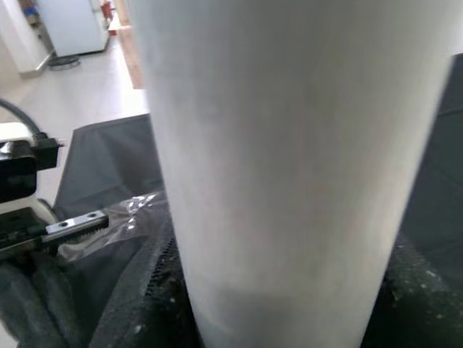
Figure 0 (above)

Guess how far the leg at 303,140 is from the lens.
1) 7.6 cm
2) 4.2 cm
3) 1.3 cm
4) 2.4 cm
2)

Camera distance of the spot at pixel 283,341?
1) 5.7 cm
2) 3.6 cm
1)

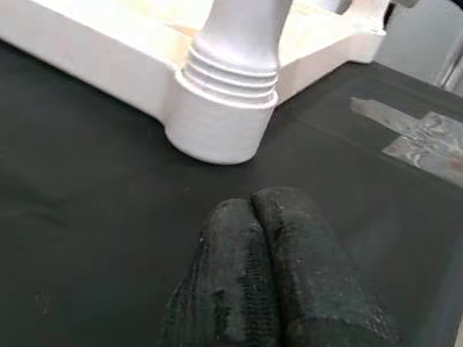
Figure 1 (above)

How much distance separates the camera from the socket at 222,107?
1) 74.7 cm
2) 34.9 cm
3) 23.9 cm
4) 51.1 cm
3)

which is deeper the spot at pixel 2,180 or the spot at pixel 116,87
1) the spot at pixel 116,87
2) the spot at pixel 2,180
1)

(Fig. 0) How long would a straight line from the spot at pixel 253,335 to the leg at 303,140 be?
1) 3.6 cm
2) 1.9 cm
1)

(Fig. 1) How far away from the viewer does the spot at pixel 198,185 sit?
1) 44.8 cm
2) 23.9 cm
2)

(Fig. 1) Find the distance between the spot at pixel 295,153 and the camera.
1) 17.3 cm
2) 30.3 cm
2)

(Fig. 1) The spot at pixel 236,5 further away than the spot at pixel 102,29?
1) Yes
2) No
2)

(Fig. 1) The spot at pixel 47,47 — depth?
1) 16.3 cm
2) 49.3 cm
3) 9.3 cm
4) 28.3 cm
4)

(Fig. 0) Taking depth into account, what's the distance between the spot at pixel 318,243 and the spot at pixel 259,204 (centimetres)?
1.2 cm

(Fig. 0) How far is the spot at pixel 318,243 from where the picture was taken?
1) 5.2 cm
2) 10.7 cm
1)

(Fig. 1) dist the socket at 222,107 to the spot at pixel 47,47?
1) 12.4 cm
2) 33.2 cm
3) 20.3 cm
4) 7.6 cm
1)

